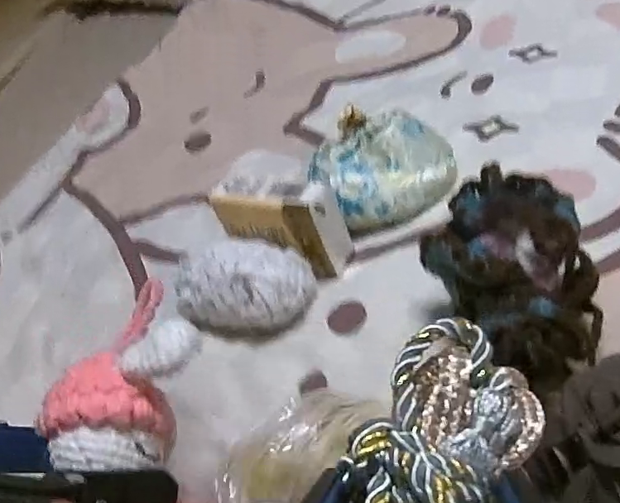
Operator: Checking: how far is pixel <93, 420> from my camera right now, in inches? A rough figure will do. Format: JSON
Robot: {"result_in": 8}
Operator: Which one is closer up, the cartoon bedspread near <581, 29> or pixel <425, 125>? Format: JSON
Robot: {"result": "pixel <425, 125>"}
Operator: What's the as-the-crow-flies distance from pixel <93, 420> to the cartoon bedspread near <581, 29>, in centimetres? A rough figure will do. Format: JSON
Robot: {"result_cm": 45}
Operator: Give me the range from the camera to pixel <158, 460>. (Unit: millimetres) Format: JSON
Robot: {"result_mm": 227}
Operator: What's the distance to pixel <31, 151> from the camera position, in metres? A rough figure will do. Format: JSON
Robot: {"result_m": 0.64}
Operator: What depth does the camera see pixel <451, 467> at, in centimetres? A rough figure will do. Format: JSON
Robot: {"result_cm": 12}
